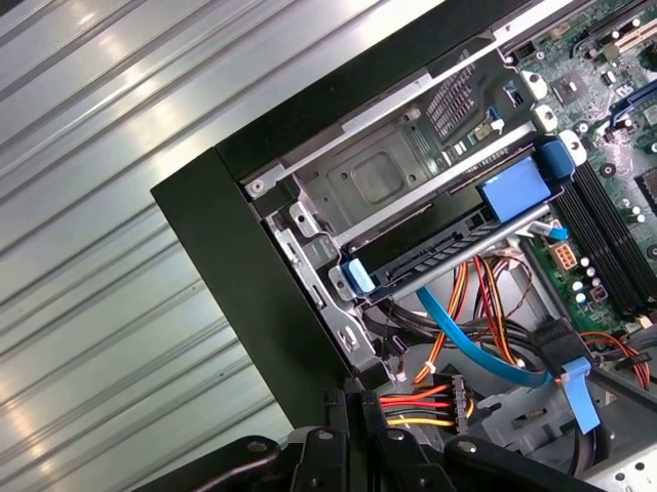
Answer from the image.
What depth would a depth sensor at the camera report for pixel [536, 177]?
18.5 cm
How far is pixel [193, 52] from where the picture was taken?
35.2 cm
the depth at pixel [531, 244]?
32.9 cm
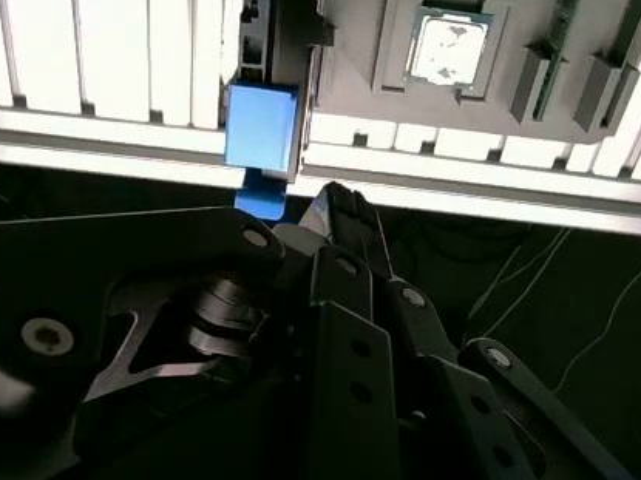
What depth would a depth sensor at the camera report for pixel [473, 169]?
36.9 cm
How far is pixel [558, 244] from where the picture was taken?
138.7 cm
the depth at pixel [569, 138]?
35.2 cm
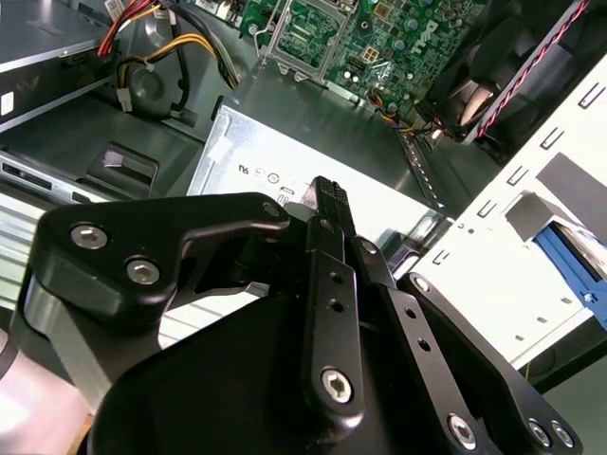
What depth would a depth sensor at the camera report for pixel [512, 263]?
43.3 cm
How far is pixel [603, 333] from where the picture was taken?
159.2 cm
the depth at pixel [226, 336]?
7.3 cm
